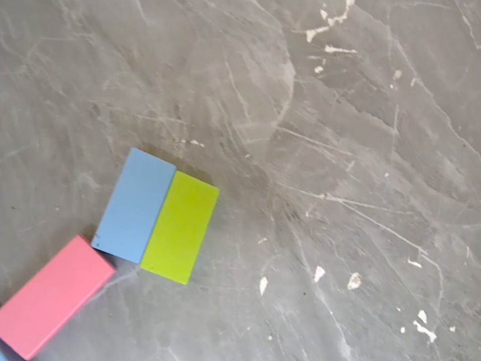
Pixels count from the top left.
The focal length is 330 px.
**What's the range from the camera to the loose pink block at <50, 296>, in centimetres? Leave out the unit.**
18.1

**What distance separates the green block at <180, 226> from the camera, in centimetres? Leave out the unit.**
20.5

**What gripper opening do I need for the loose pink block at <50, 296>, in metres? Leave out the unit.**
0.029

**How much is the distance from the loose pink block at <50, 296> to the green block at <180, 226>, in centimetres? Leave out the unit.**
7.9

